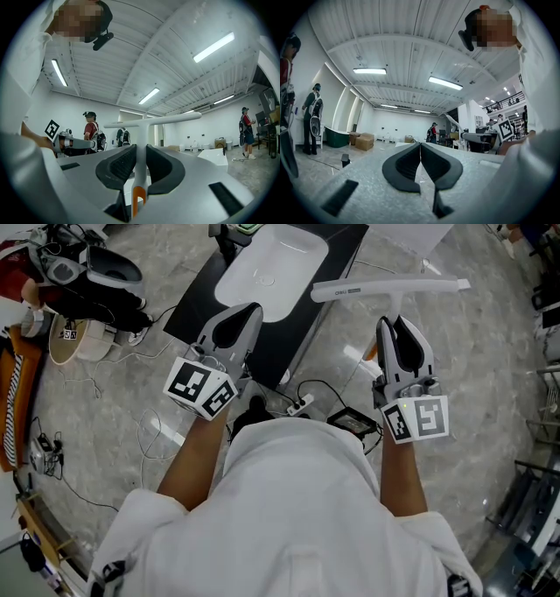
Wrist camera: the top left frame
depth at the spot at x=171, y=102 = 3.37 m
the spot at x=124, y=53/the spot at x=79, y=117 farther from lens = The spot at x=79, y=117
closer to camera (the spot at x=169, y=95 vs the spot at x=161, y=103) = The spot at x=169, y=95
